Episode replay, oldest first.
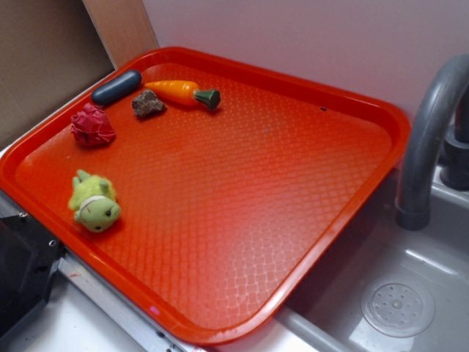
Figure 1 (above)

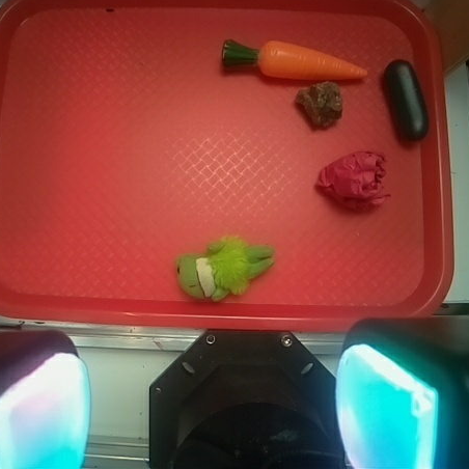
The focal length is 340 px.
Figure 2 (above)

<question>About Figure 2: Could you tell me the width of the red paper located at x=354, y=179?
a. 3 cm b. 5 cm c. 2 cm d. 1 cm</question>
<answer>b</answer>
